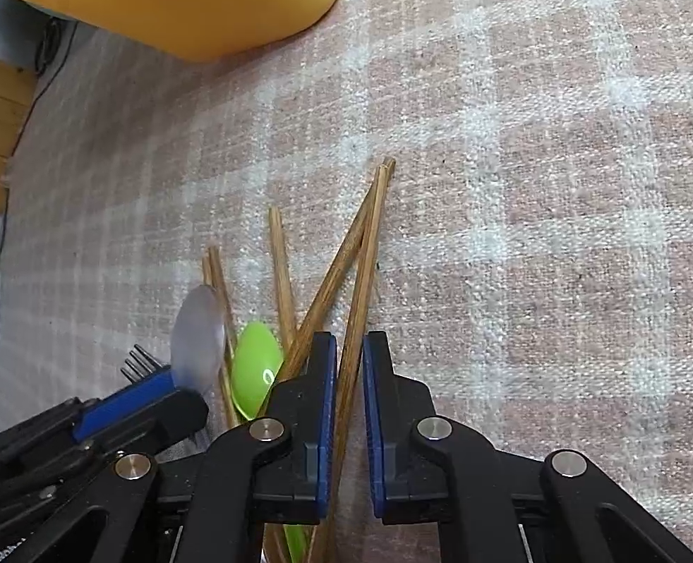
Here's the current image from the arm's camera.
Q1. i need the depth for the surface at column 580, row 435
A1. Approximately 4.0 inches

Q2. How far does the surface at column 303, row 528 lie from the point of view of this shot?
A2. Approximately 5.7 inches

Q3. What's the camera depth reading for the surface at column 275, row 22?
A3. Approximately 6.4 inches

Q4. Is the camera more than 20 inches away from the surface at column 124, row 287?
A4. No

